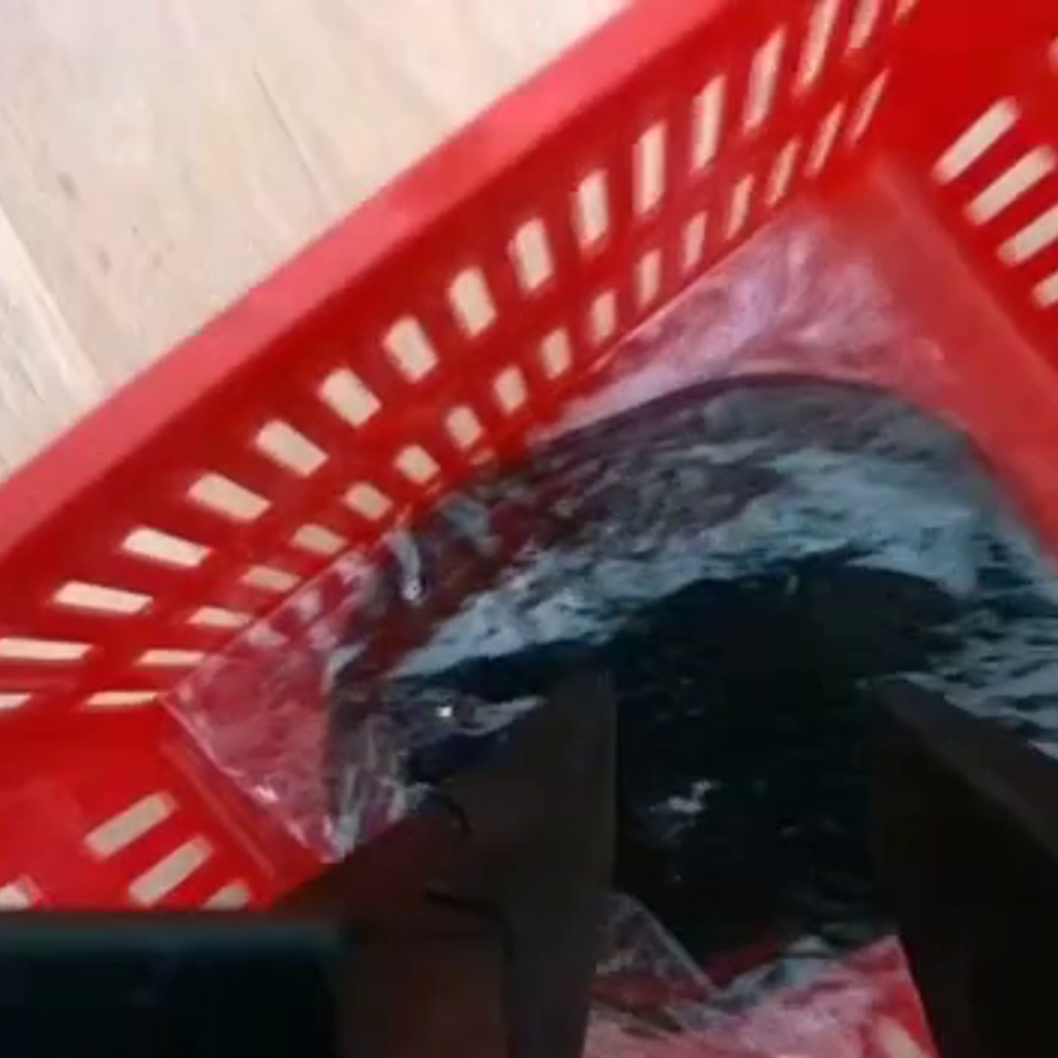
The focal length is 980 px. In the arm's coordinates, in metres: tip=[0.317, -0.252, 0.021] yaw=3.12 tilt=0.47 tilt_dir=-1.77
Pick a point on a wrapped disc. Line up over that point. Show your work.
Wrapped disc: at (720, 612)
Where the gripper would land: (713, 709)
Offset right in the picture ≈ 0.001 m
Offset up in the picture ≈ 0.012 m
Picture right, in the arm's axes = (cos(yaw), sin(yaw)) = (cos(3.12), sin(3.12)) = (-1.000, 0.022)
Picture up, in the arm's axes = (-sin(yaw), cos(yaw)) = (-0.022, -1.000)
Move = offset right × picture right + offset up × picture up = 0.001 × (-1.000, 0.022) + 0.012 × (-0.022, -1.000) = (-0.001, -0.012) m
Target = tip + move = (0.317, -0.252) + (-0.001, -0.012) = (0.316, -0.264) m
Distance to move = √((-0.001)² + (-0.012)²) = 0.012 m
Lined up before moving (within 0.02 m)? 0.012 < 0.02, so yes
